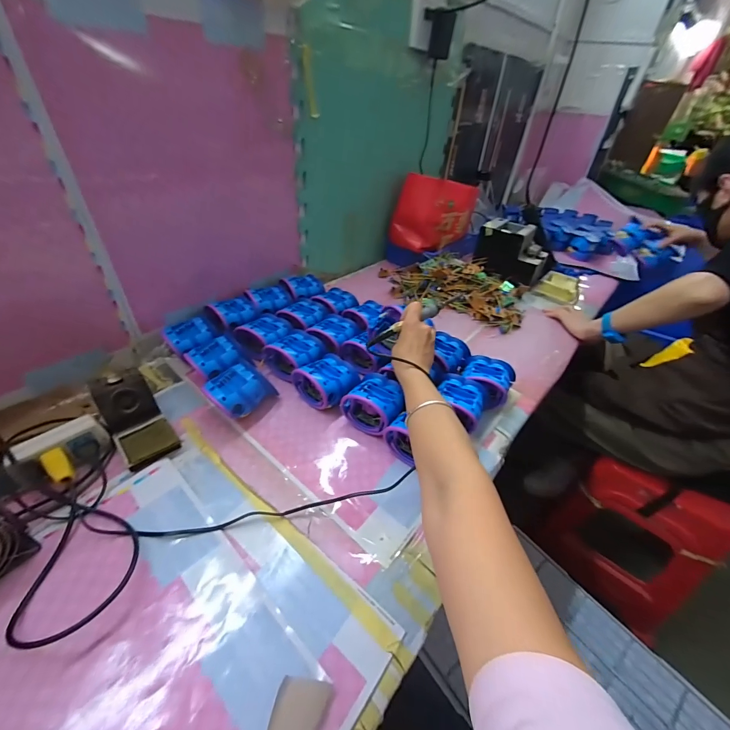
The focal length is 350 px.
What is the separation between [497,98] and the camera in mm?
1203

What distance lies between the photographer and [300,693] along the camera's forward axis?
1.023 ft

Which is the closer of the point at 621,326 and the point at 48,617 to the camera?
the point at 48,617

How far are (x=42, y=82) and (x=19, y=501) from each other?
1.665 ft

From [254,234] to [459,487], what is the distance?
664 millimetres

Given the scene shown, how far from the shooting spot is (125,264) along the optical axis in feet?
1.870

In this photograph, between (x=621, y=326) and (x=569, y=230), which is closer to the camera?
(x=621, y=326)

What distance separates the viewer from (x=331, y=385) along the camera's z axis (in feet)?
1.779

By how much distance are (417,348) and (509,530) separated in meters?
0.293

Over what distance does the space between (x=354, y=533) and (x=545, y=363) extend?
519 mm

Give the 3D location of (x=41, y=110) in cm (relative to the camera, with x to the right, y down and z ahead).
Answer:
(-39.5, -31.1, 42.3)

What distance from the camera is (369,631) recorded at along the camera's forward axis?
363 millimetres

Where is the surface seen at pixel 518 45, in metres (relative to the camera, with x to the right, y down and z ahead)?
(0.560, -1.169, 1.266)

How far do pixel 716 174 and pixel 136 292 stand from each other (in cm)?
121.7

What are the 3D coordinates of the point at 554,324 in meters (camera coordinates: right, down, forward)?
(0.458, -0.098, 0.837)

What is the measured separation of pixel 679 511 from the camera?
0.776 metres

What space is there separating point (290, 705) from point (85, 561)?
0.275 metres

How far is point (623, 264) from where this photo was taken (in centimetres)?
112.4

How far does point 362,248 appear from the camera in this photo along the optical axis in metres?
0.973

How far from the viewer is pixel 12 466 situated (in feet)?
1.396

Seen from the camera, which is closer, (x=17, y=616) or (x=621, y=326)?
(x=17, y=616)

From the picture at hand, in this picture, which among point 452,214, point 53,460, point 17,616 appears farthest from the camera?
point 452,214

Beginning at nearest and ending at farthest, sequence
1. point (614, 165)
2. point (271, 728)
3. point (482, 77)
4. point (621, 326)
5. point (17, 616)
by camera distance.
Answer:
1. point (271, 728)
2. point (17, 616)
3. point (621, 326)
4. point (482, 77)
5. point (614, 165)
